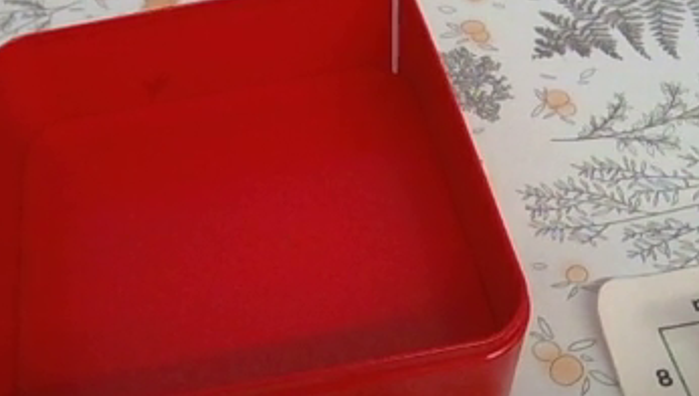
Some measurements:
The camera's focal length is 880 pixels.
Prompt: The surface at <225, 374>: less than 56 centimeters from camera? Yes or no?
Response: yes

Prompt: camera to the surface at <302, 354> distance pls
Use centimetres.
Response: about 32.7 centimeters

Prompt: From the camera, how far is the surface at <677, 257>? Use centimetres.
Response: about 35.3 centimeters

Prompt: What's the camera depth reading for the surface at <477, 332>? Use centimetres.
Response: about 32.9 centimeters

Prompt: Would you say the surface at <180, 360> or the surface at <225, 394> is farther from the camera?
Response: the surface at <180, 360>

